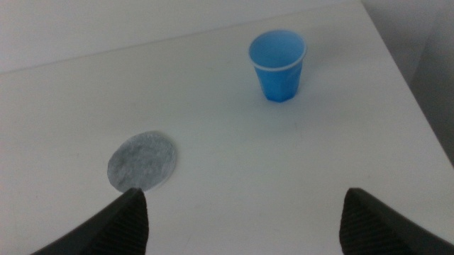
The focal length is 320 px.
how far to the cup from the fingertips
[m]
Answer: 0.324m
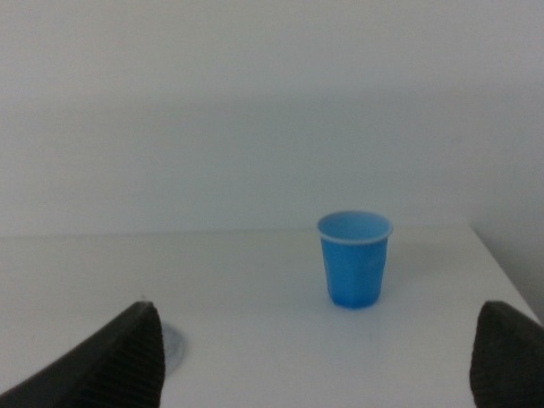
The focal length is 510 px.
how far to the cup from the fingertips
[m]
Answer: 0.330m
